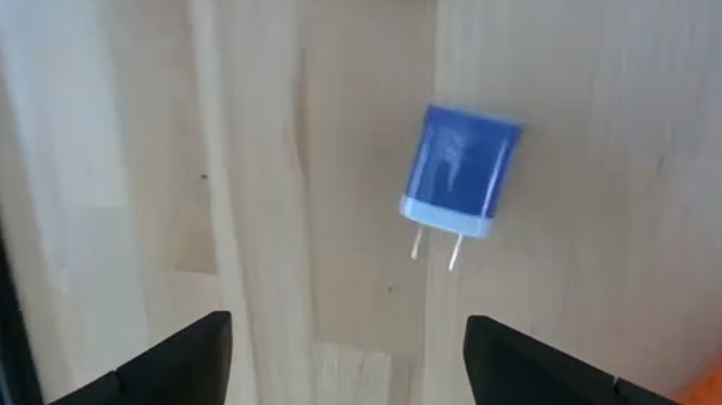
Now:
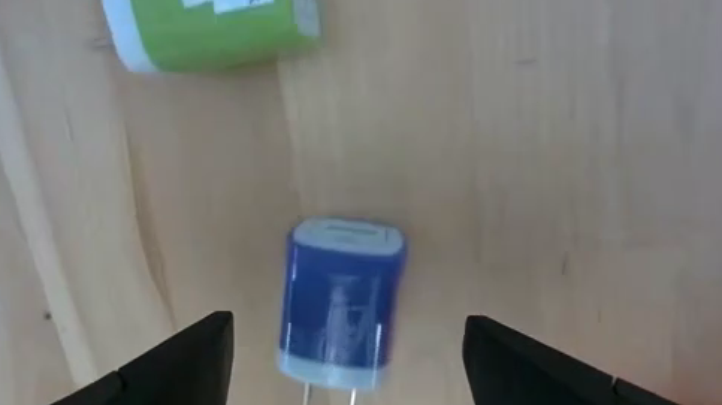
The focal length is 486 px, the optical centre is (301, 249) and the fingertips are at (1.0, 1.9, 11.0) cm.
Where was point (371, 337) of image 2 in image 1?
[484, 188]
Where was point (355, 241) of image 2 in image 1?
[482, 113]
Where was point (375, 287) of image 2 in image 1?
[494, 148]
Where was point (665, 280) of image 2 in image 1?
out of view
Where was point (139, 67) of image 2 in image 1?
out of view
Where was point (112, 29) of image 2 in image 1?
out of view
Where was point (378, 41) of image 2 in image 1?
out of view
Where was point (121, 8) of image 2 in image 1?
out of view
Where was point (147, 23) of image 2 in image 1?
out of view
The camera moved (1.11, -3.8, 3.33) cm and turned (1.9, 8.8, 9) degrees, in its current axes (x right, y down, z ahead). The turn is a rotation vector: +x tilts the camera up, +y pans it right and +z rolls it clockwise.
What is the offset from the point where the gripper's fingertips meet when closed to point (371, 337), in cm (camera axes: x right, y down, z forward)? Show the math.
Same point in image 1: (484, 188)
Lens distortion: small
Corrected for the turn = (484, 188) rotated by (-1.9, -8.8, -9) degrees = (393, 186)
Shift in y = 186 - 337 = -151 px
Pixels from centre = 186 - 249 = -63 px
Depth = (focal length × move down - pixels from centre × move ahead) / shift = (486 × (-3.8) - (-63) × 3.33) / (-151) = (-1846.8 - (-209.79)) / (-151) = -1637.01 / (-151) = 10.8 cm
Right of the camera = (x - centre x) × depth / focal length = (371 - 301) × 10.8 / 486 = 1.6 cm
Down from the camera = (y - centre y) × depth / focal length = (337 - 249) × 10.8 / 486 = 2.0 cm
Offset = (right, down, depth) - fingertips = (1.6, 2.0, 10.8) - (1.0, 1.9, 11.0) = (0.6, 0.1, -0.2) cm
Is that point where the fingertips would close? yes
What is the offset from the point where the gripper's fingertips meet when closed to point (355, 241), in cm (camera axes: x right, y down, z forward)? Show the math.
Same point in image 1: (482, 113)
Lens distortion: small
Corrected for the turn = (482, 113) rotated by (-1.9, -8.8, -9) degrees = (379, 116)
Shift in y = 116 - 241 = -125 px
Pixels from centre = 116 - 249 = -133 px
Depth = (focal length × move down - pixels from centre × move ahead) / shift = (486 × (-3.8) - (-133) × 3.33) / (-125) = (-1846.8 - (-442.89)) / (-125) = -1403.91 / (-125) = 11.2 cm
Right of the camera = (x - centre x) × depth / focal length = (355 - 301) × 11.2 / 486 = 1.2 cm
Down from the camera = (y - centre y) × depth / focal length = (241 - 249) × 11.2 / 486 = -0.2 cm
Offset = (right, down, depth) - fingertips = (1.2, -0.2, 11.2) - (1.0, 1.9, 11.0) = (0.2, -2.1, 0.2) cm
Is that point where the fingertips would close? no
